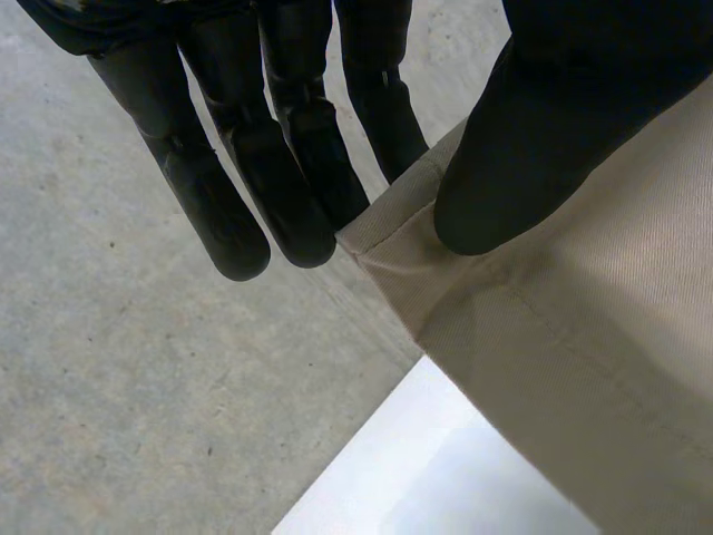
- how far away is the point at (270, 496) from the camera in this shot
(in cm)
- 44 cm
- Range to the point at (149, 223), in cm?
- 45 cm
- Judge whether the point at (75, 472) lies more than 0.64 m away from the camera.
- No
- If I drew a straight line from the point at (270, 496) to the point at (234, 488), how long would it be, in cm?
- 4 cm
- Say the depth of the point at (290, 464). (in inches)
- 18 in
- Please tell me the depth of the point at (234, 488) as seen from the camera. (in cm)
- 43 cm
